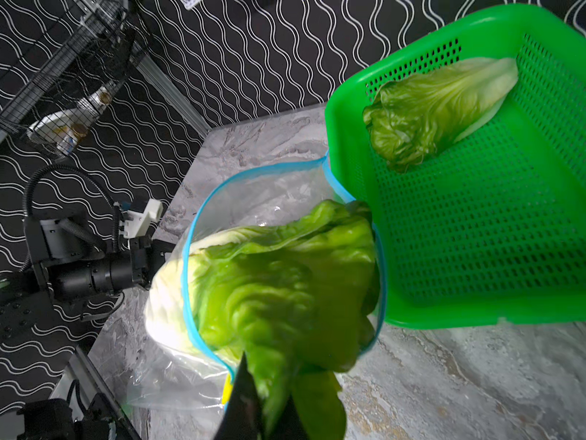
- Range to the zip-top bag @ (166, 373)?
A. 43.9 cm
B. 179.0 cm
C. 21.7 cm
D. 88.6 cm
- A
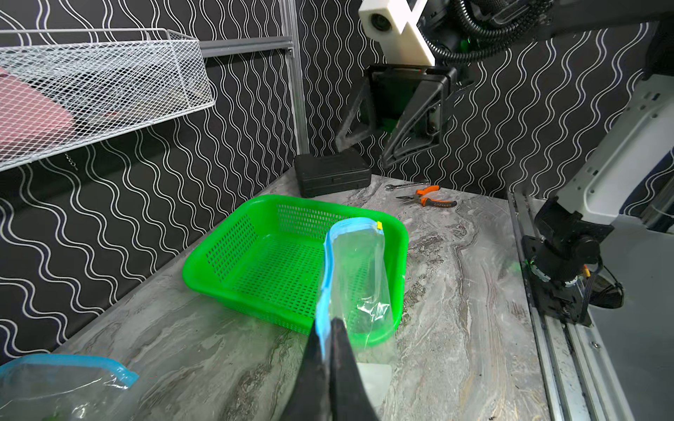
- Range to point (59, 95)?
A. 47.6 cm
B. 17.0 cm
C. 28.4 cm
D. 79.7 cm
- C
